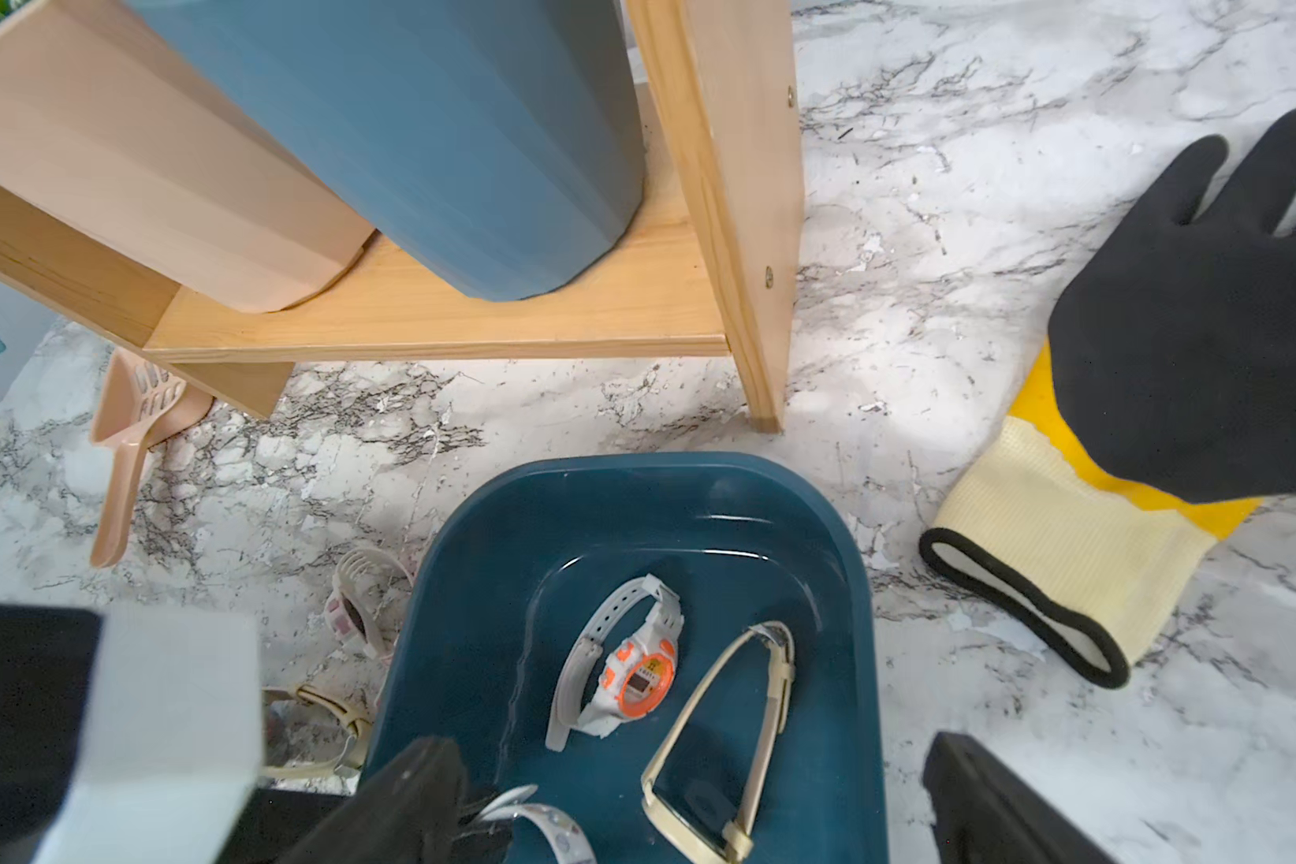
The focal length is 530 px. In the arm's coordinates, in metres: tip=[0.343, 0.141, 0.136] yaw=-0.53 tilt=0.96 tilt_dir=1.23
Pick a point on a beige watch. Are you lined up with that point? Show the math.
Beige watch: at (721, 862)
Spot straight below the gripper: (758, 766)
Offset right in the image ≈ -0.013 m
Offset up in the image ≈ -0.026 m
Image right, in the arm's axes = (cos(yaw), sin(yaw)) = (cos(-0.53), sin(-0.53)) = (0.863, -0.506)
Image up, in the arm's axes = (-sin(yaw), cos(yaw)) = (0.506, 0.863)
Move = offset right · image right + offset up · image up = -0.013 · (0.863, -0.506) + (-0.026) · (0.506, 0.863) = (-0.024, -0.016) m
Goal = tip + move = (0.343, 0.141) + (-0.024, -0.016) = (0.319, 0.125) m
Distance to move = √((-0.024)² + (-0.016)²) = 0.029 m
Lined up (within 0.02 m)? 0.029 ≥ 0.02, so no
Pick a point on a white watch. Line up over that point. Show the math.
White watch: at (637, 675)
Spot straight below the gripper: (758, 766)
Offset right in the image ≈ -0.042 m
Offset up in the image ≈ 0.029 m
Image right, in the arm's axes = (cos(yaw), sin(yaw)) = (cos(-0.53), sin(-0.53)) = (0.863, -0.506)
Image up, in the arm's axes = (-sin(yaw), cos(yaw)) = (0.506, 0.863)
Move = offset right · image right + offset up · image up = -0.042 · (0.863, -0.506) + 0.029 · (0.506, 0.863) = (-0.022, 0.046) m
Goal = tip + move = (0.343, 0.141) + (-0.022, 0.046) = (0.321, 0.187) m
Distance to move = √((-0.022)² + 0.046²) = 0.051 m
Lined up to begin with (within 0.02 m)? 0.051 ≥ 0.02, so no
